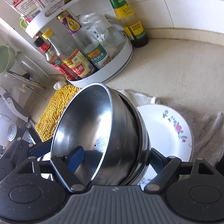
Is the floral plate at pixel (166,131) less than 500 mm from the camera?
(1) No
(2) Yes
=> 2
Distance from camera: which is greater, the grey towel at pixel (205,120) or the spot at pixel (179,56)?
(1) the grey towel at pixel (205,120)
(2) the spot at pixel (179,56)
=> 2
How far is it from the yellow mop cloth at pixel (55,110) over to the grey towel at pixel (205,120)?
(1) 1083 mm
(2) 519 mm
=> 2
Is the yellow mop cloth at pixel (55,110) in excess of 200 mm from the lens?
(1) No
(2) Yes
=> 2
Say the depth of the spot at pixel (16,94).
(1) 373 mm
(2) 949 mm
(3) 595 mm
=> 3
Estimate the camera's range to the spot at pixel (86,27).
(1) 1420 mm
(2) 372 mm
(3) 2776 mm
(4) 727 mm
=> 2
As seen in the photo, which lies farther from the camera: the spot at pixel (118,11) or the tilted top bowl at pixel (82,131)?
(1) the tilted top bowl at pixel (82,131)
(2) the spot at pixel (118,11)
=> 2
